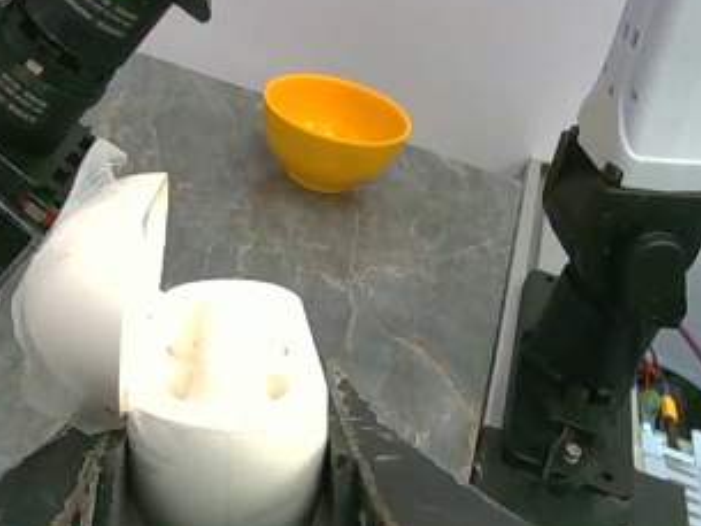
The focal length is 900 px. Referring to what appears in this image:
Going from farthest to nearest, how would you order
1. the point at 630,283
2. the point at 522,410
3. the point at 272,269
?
the point at 272,269 → the point at 522,410 → the point at 630,283

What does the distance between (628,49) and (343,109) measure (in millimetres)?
299

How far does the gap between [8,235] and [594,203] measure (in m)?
0.293

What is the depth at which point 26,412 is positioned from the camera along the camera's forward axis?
0.421 metres

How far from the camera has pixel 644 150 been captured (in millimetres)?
452

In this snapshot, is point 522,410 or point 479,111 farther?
point 479,111

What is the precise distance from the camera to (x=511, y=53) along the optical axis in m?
0.787

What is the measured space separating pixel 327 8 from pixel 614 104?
39.8 cm

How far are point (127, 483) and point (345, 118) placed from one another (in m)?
0.625

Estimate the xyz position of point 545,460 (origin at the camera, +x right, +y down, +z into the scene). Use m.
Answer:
(0.101, 0.104, 0.486)

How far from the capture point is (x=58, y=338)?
9.9 centimetres

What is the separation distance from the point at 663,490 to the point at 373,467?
1.464 ft

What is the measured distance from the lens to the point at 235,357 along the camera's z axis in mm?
108

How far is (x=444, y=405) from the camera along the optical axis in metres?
0.517

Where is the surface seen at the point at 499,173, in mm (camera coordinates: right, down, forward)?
(134, -82, 843)

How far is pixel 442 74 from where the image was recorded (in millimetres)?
807

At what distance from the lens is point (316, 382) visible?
4.38 inches

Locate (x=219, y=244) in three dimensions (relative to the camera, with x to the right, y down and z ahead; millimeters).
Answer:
(-86, -12, 586)

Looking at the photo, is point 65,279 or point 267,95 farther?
point 267,95

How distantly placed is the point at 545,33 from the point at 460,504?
0.731 m

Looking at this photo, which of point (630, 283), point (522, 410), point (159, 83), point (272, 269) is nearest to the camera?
point (630, 283)

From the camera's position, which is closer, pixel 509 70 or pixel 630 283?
pixel 630 283

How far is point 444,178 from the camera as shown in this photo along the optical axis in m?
0.758
